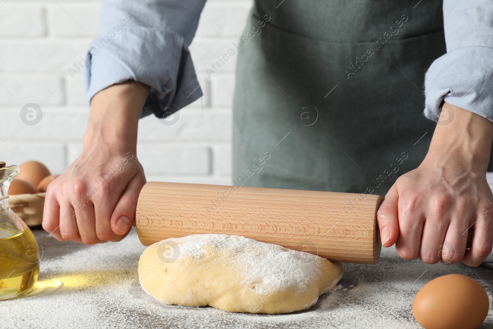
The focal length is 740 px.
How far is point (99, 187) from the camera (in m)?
0.688
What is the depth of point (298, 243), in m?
0.666
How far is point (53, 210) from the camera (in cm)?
70.2
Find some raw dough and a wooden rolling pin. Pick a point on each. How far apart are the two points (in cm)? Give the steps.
Raw dough: at (235, 274), depth: about 62.5 cm
Wooden rolling pin: at (265, 218), depth: about 66.5 cm
Offset across the image: about 5.2 cm
Depth offset = 66.5 - 62.5 = 4.0 cm
Total distance = sqrt(offset across the image^2 + depth offset^2) = sqrt(5.2^2 + 4.0^2) = 6.6 cm
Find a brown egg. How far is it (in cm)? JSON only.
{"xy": [451, 305], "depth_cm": 56.6}
